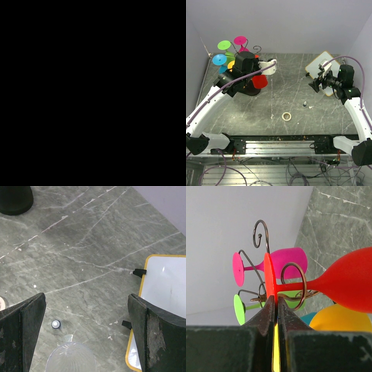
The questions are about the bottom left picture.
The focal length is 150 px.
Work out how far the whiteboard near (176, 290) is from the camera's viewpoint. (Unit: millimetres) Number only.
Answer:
366
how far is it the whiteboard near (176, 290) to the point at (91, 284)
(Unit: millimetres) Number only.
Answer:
212
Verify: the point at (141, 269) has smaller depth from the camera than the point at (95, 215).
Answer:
yes
